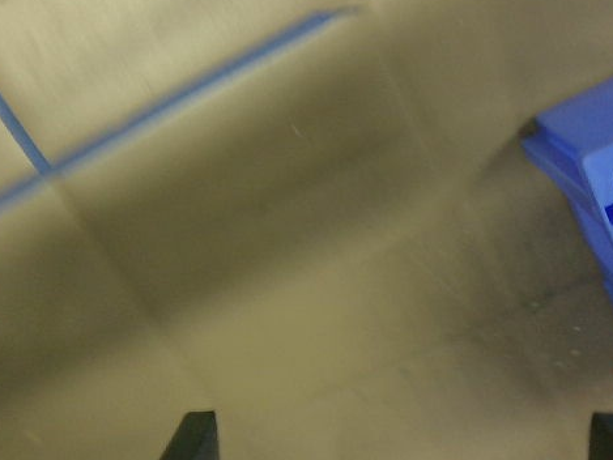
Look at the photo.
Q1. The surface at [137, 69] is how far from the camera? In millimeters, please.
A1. ~397 mm

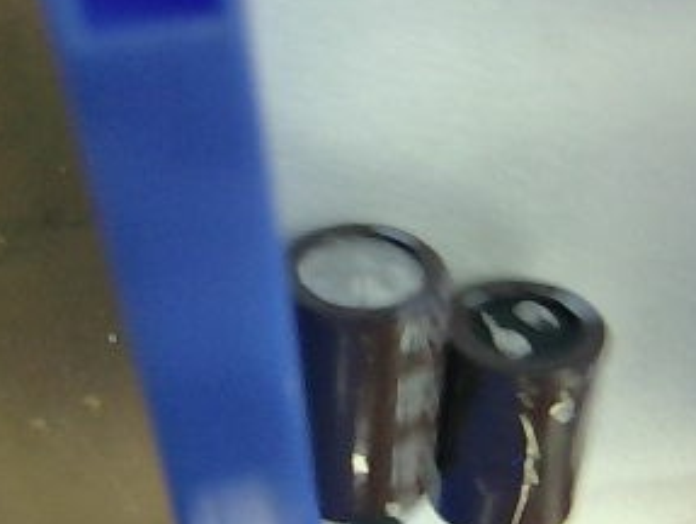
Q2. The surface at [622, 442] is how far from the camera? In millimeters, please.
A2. ~270 mm

